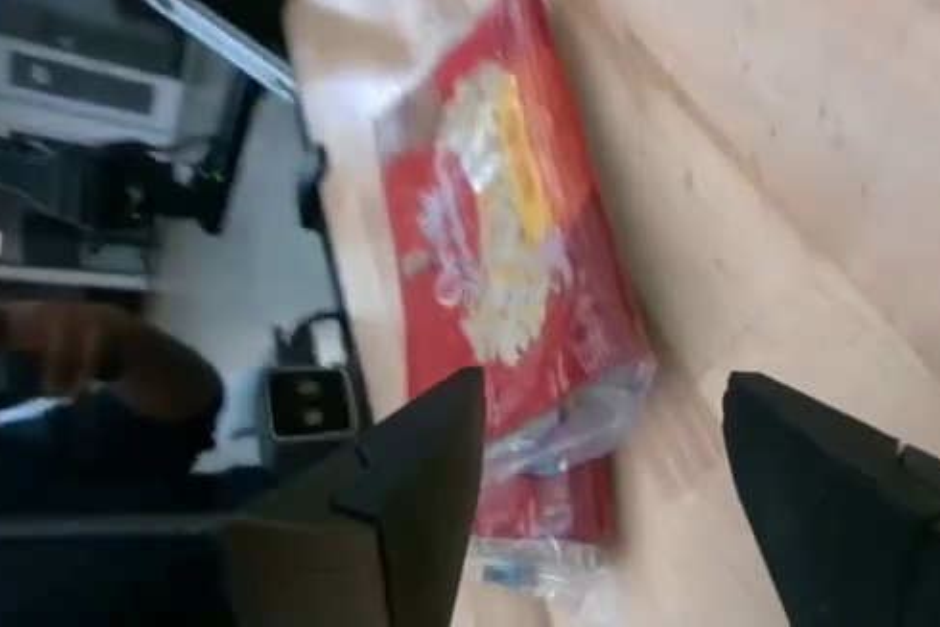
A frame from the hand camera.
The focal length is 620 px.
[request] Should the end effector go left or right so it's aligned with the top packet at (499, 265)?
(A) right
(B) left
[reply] B
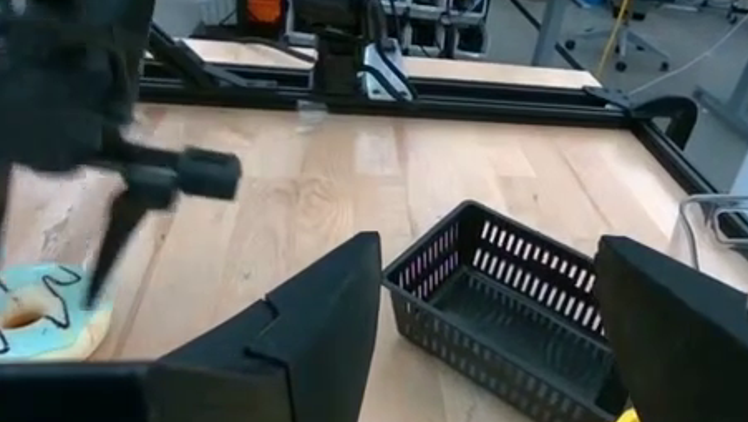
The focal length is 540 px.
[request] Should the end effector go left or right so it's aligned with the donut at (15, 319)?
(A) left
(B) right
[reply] A
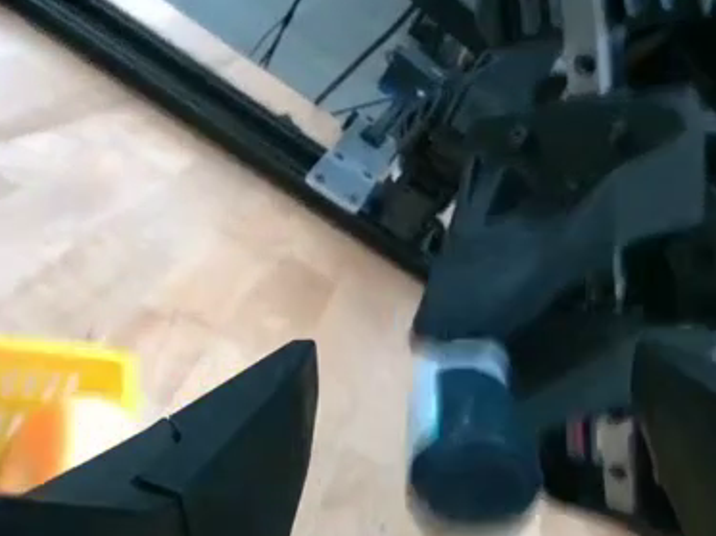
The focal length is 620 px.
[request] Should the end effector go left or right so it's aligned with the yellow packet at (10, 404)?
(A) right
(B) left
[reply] B
